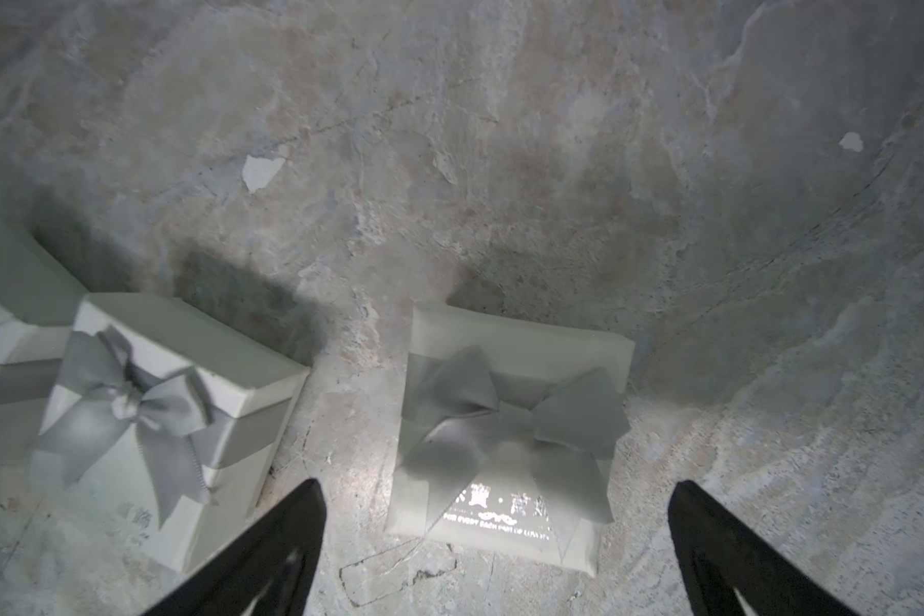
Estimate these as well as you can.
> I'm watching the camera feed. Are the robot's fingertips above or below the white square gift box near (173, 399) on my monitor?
below
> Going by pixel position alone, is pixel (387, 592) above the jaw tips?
no
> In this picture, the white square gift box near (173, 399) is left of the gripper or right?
left
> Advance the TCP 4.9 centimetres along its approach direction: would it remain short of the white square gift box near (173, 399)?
no
